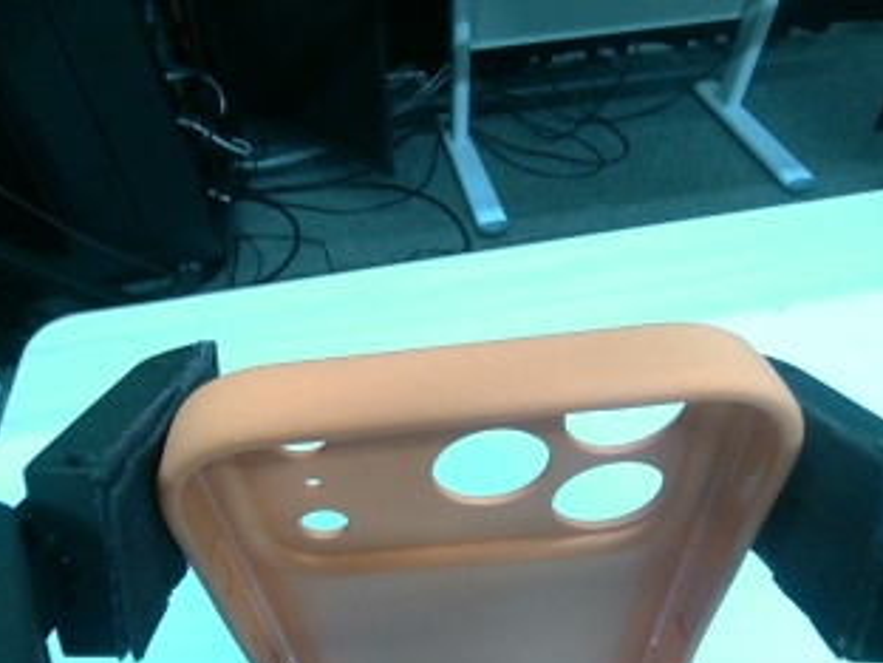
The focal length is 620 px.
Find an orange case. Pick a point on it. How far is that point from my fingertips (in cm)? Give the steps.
Where the fingertips would meet: at (456, 381), depth: about 11.4 cm
Orange case: at (459, 587), depth: about 9.8 cm
Forward = object depth - fingertip depth = 9.8 - 11.4 = -1.6 cm
Right of the fingertips: about -0.1 cm
Down from the fingertips: about 3.2 cm
Total distance = sqrt(forward^2 + right^2 + down^2) = sqrt((-1.6)^2 + (-0.1)^2 + 3.2^2) = 3.6 cm
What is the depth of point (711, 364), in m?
0.069
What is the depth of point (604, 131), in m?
1.658
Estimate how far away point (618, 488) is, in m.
0.250
